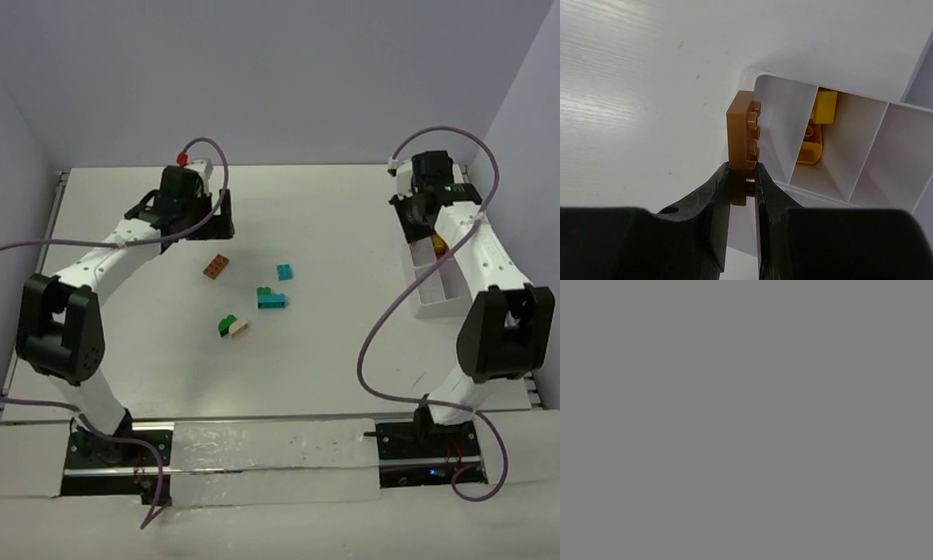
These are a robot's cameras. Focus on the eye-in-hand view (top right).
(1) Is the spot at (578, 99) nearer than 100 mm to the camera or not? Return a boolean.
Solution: false
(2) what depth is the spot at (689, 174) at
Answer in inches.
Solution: 11.4 in
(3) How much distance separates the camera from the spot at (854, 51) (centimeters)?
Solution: 27.2 cm
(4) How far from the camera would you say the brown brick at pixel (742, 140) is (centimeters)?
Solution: 12.2 cm
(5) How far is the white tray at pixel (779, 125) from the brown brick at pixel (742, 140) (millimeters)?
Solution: 138 mm
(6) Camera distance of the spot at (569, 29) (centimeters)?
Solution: 21.0 cm
